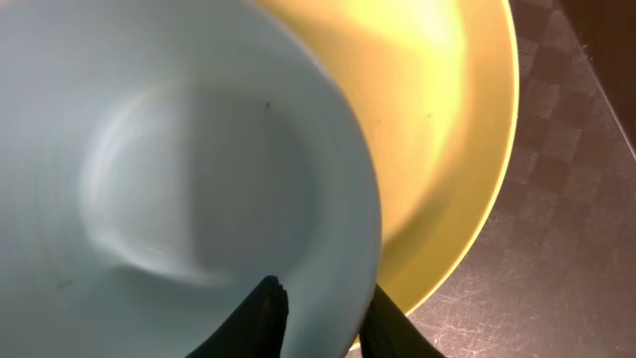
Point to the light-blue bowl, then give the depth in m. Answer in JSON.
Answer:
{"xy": [199, 179], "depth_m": 0.125}

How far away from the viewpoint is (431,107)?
0.375 feet

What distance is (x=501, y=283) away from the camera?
12.6 cm

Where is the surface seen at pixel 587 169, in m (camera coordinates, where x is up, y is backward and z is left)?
(0.004, -0.120, -0.100)

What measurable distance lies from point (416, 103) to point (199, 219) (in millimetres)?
93

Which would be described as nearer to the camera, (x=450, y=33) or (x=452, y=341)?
(x=450, y=33)

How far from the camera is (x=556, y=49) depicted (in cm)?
11.7

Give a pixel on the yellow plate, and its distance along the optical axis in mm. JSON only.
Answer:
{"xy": [436, 129], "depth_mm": 115}

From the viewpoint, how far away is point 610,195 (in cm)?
12.0

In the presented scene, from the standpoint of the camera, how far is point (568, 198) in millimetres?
121

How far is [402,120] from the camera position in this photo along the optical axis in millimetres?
118

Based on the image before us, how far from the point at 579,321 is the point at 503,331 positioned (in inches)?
1.15

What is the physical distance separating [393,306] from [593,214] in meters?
0.10

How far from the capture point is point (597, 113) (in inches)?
4.65

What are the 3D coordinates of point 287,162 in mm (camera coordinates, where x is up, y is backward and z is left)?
(6, -121, 12)

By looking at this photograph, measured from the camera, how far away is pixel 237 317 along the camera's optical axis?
0.223ft

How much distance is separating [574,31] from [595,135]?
0.04 m
